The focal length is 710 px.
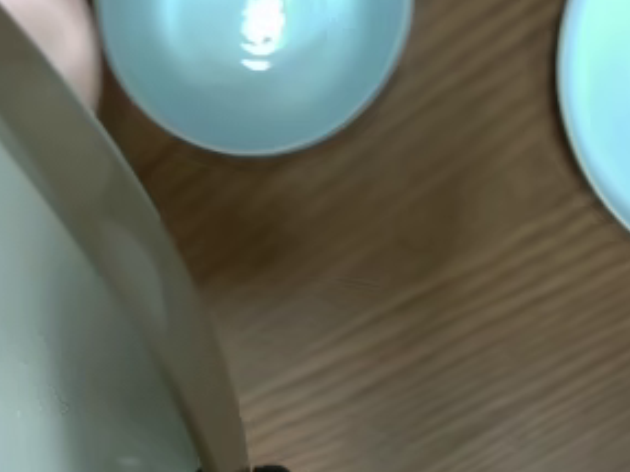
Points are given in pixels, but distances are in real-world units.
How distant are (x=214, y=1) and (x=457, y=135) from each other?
122mm

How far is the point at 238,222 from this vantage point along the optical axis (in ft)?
1.08

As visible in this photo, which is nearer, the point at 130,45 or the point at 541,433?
the point at 130,45

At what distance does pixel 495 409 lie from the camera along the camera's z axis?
34.1cm

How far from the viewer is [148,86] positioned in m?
0.30

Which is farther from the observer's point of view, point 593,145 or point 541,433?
point 541,433

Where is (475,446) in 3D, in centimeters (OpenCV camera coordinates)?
(7.4, 9.9, 34.4)

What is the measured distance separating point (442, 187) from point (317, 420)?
124 mm

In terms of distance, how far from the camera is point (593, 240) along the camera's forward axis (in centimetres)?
33.0

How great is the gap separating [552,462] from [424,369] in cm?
7.4

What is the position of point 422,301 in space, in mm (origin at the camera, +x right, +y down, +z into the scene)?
(48, 30, 334)

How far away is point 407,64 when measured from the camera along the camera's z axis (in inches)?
12.53

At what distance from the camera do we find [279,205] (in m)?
0.33

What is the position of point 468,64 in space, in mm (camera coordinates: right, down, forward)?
(65, -74, 318)

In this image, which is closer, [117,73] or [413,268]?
[117,73]

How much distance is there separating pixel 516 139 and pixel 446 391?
0.391 feet

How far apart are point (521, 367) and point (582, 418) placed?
37mm

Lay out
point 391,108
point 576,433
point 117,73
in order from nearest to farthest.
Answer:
point 117,73
point 391,108
point 576,433

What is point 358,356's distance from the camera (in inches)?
13.29

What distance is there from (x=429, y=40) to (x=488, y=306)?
121 mm

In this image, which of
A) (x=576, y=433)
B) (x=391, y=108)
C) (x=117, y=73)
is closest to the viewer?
(x=117, y=73)

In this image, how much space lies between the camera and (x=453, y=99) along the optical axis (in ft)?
1.05

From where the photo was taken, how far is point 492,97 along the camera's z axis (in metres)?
0.32
